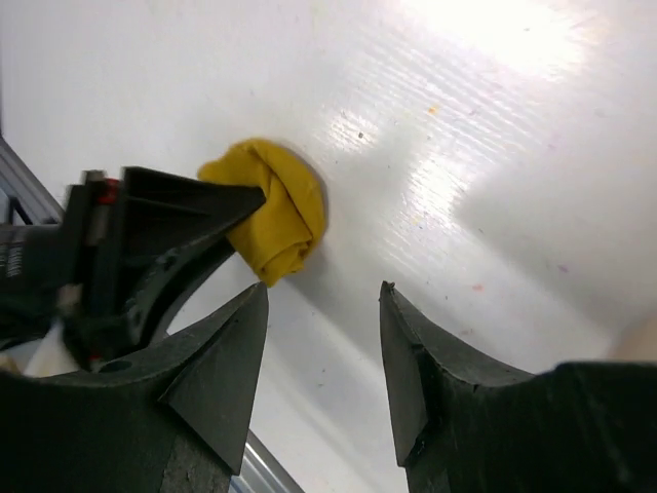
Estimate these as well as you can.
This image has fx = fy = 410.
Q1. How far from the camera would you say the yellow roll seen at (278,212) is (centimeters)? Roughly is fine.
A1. 25 cm

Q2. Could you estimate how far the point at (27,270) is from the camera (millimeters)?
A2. 183 mm

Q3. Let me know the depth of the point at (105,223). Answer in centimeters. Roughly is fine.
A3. 20 cm

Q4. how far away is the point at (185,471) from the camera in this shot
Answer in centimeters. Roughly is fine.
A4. 7 cm

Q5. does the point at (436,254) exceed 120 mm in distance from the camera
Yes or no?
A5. yes

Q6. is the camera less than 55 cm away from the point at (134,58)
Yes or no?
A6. yes

